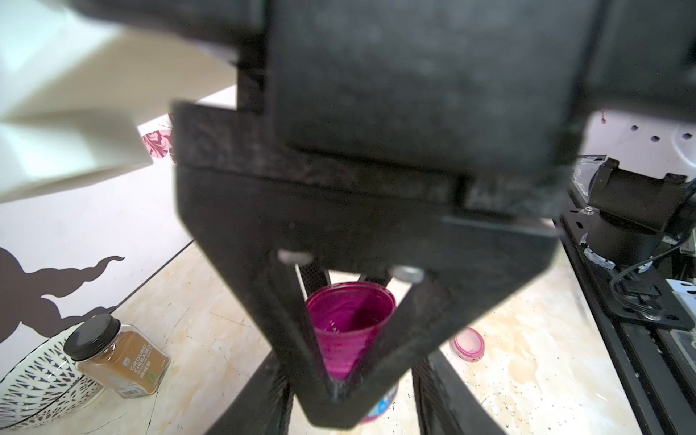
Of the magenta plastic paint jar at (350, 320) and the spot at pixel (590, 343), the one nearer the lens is the magenta plastic paint jar at (350, 320).
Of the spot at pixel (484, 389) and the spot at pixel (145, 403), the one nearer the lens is the spot at pixel (484, 389).
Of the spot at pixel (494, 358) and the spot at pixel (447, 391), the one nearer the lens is the spot at pixel (447, 391).
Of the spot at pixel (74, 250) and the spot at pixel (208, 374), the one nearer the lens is the spot at pixel (208, 374).
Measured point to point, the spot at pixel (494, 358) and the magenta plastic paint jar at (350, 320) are 26 cm apart.
